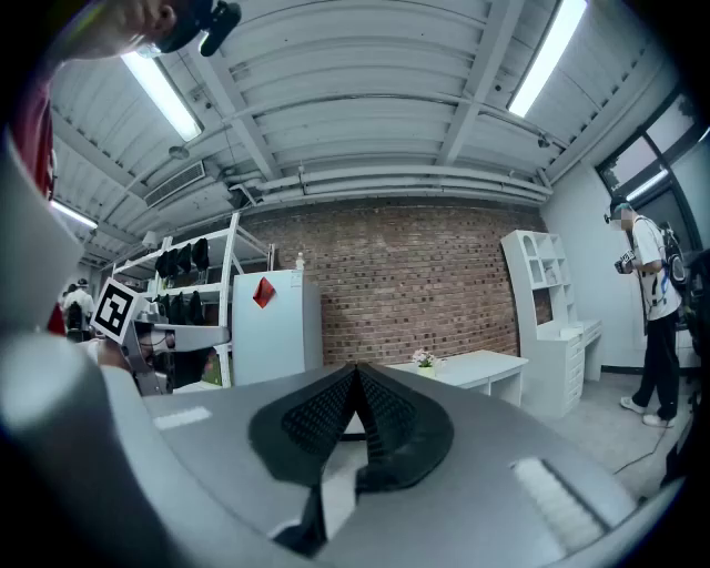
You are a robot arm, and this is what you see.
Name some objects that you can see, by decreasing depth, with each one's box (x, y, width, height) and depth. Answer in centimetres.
1. white metal rack: [113, 212, 162, 175]; 102.8 cm
2. red cloth: [253, 277, 22, 31]; 96.7 cm
3. white refrigerator: [232, 270, 91, 116]; 91.5 cm
4. white desk: [389, 351, 139, 56]; 82.4 cm

